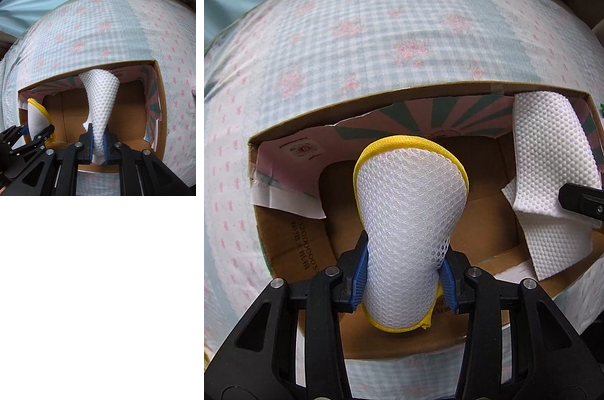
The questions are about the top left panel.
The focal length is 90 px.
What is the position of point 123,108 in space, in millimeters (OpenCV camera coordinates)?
(57, 23, 201)

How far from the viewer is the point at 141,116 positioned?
18.9 centimetres

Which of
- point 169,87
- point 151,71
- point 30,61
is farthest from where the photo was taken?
point 30,61

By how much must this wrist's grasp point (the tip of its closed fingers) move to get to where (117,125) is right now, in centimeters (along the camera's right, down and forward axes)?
(4.4, 1.9, 7.7)

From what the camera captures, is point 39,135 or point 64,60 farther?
point 64,60

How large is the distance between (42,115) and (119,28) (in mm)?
293

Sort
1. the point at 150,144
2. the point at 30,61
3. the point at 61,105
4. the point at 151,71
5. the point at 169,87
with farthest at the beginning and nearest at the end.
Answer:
the point at 30,61 > the point at 61,105 > the point at 169,87 > the point at 150,144 > the point at 151,71

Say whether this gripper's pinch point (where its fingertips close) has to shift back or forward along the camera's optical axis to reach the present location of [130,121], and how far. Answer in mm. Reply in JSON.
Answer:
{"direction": "forward", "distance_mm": 69}

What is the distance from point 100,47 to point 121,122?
0.659 ft

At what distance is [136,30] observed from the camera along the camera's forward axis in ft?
0.641

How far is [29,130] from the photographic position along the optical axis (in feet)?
0.456

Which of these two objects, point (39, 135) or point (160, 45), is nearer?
point (39, 135)

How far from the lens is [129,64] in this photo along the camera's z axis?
11.7 centimetres

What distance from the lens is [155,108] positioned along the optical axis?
120 mm

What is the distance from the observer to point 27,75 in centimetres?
31.8

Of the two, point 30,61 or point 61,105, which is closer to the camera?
point 61,105

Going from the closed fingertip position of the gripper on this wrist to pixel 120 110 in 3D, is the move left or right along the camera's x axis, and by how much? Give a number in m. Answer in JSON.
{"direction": "right", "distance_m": 0.051}

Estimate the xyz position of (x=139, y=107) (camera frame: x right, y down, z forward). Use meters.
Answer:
(0.092, 0.019, 0.191)

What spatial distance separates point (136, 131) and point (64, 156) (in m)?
0.179

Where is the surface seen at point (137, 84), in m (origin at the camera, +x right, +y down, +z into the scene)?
(0.088, -0.032, 0.192)

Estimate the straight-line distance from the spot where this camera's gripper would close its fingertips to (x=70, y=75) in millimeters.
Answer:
93

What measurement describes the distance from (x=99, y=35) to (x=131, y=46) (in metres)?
0.099

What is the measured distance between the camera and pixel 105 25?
221mm

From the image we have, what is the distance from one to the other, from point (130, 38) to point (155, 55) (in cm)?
8.2

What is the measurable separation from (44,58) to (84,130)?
0.297 m

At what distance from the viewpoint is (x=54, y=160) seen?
0.054 metres

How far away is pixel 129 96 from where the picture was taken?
19.8 centimetres
